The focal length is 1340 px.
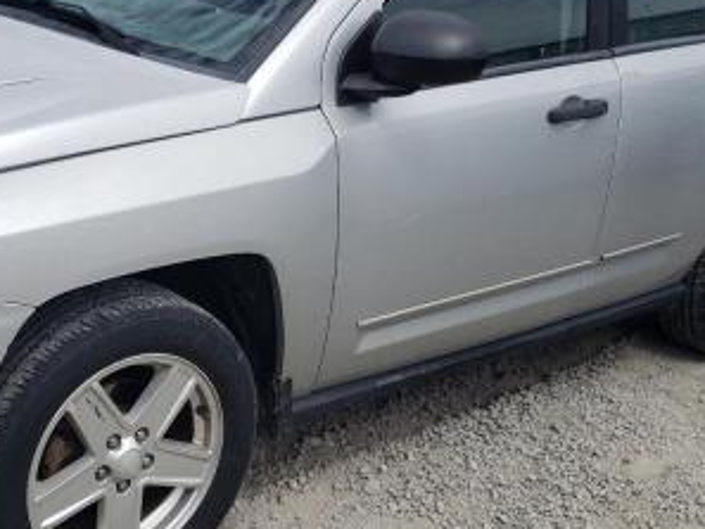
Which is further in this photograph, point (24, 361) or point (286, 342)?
point (286, 342)

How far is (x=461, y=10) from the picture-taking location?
3.40 m

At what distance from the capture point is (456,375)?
439cm

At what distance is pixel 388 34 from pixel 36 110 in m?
0.82

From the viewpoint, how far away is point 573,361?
15.5ft

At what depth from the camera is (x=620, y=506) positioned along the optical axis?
3750 mm

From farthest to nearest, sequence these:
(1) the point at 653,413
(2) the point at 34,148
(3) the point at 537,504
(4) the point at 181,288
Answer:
1. (1) the point at 653,413
2. (3) the point at 537,504
3. (4) the point at 181,288
4. (2) the point at 34,148

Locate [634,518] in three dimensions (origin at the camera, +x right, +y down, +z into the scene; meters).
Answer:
(0.75, 0.68, 3.70)

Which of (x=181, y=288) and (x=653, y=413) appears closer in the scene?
(x=181, y=288)

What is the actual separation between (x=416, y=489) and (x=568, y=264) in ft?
2.53

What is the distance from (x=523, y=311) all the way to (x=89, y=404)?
1.49 m

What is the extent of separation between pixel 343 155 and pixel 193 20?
1.66 feet

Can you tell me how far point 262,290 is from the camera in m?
3.04

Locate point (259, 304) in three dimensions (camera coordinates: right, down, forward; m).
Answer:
(-0.21, 0.09, 3.06)

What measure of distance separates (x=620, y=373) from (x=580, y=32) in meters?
1.38

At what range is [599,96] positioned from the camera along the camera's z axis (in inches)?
147

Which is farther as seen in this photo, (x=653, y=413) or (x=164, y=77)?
(x=653, y=413)

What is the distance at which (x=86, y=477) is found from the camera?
276cm

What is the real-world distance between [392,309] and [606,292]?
3.42 ft

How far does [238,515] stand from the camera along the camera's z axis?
3.38m

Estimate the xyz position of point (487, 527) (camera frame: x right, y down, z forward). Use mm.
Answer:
(343, 678, 3528)

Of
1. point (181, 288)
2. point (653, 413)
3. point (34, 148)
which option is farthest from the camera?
point (653, 413)

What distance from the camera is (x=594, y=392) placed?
448 centimetres
